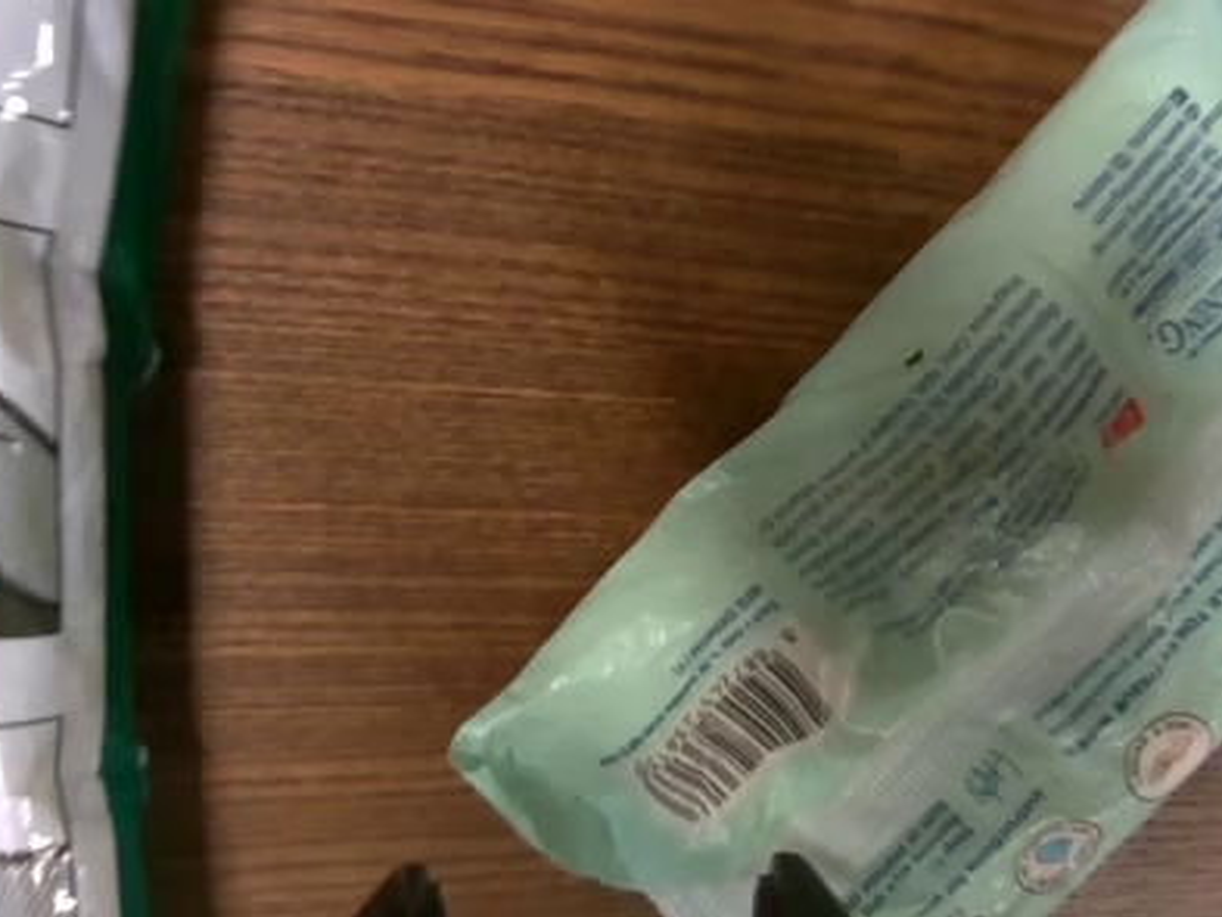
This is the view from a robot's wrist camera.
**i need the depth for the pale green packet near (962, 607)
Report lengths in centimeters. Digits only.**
11.9

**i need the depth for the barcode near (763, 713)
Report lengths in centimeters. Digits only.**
11.9

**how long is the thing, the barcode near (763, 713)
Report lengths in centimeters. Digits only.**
2.3

